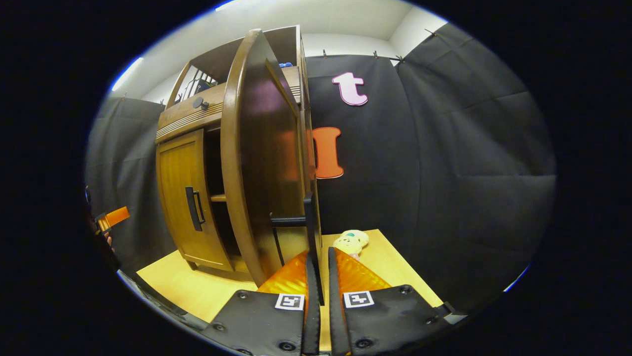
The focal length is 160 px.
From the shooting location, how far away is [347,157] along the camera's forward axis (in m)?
0.88

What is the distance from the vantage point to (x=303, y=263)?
107 millimetres

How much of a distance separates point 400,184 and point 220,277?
104.2 centimetres

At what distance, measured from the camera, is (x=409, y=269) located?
1.301ft

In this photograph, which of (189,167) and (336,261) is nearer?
(336,261)

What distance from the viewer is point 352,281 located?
0.245ft

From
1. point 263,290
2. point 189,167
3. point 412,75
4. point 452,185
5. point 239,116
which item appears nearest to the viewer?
point 263,290

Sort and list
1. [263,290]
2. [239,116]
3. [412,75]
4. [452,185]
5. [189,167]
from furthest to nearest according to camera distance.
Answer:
[412,75], [452,185], [189,167], [239,116], [263,290]

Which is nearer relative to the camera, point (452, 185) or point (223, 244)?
point (223, 244)

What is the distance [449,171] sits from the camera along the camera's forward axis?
59.3cm

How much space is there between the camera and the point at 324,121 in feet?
2.89

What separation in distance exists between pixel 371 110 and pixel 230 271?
3.888 feet

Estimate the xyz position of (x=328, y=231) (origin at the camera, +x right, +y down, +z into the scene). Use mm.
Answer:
(75, 372, 927)

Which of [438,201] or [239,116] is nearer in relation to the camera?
[239,116]

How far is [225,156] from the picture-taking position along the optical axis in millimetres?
101

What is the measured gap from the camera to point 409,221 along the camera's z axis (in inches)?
32.43

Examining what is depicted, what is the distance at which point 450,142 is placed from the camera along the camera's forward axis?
1.866ft

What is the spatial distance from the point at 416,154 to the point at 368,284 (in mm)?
966

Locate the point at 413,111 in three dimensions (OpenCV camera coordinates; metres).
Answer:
(0.624, -0.487, 0.800)

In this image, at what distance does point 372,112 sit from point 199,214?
1011 mm

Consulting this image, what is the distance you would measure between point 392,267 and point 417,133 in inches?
32.99

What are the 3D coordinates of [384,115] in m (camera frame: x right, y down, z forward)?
(0.417, -0.433, 0.838)

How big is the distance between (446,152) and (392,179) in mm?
367
